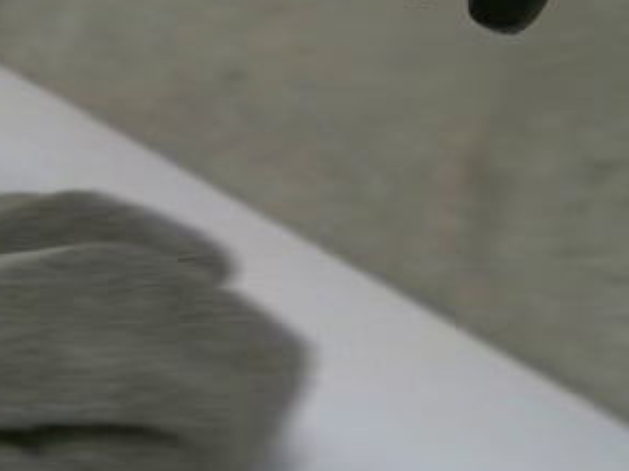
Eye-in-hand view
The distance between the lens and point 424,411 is 54.6 cm.
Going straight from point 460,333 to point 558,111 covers 17.6 cm.
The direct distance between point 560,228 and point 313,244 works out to 19.7 cm.
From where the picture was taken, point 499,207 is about 65.4 cm away.
